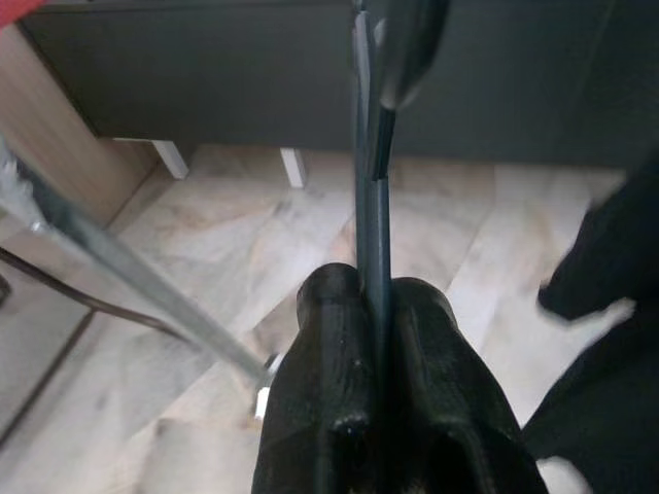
the spot at (212, 82) camera depth = 34.7 inches
range to the spot at (205, 96) = 35.9 inches
distance camera to the spot at (55, 420) = 34.3 inches
the spot at (543, 146) depth value = 32.1 inches
